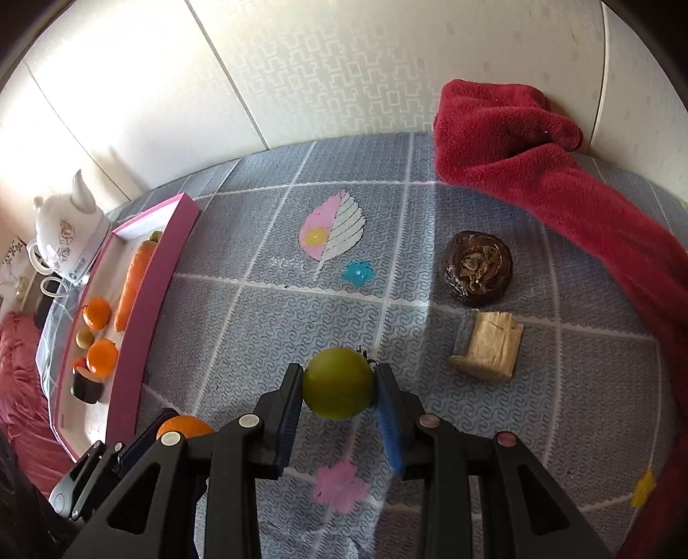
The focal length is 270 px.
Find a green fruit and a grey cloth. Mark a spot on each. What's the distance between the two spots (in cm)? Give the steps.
Green fruit: at (338, 377), depth: about 10.2 cm
Grey cloth: at (247, 305), depth: about 17.4 cm
Difference across the image: about 6.8 cm
Depth difference = 17.4 - 10.2 = 7.2 cm
Straight-line distance = sqrt(difference across the image^2 + depth difference^2) = sqrt(6.8^2 + 7.2^2) = 9.9 cm
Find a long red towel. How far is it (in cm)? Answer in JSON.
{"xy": [500, 142], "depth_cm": 12.2}
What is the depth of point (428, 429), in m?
0.07
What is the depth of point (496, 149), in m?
0.13
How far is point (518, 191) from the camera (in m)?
0.13
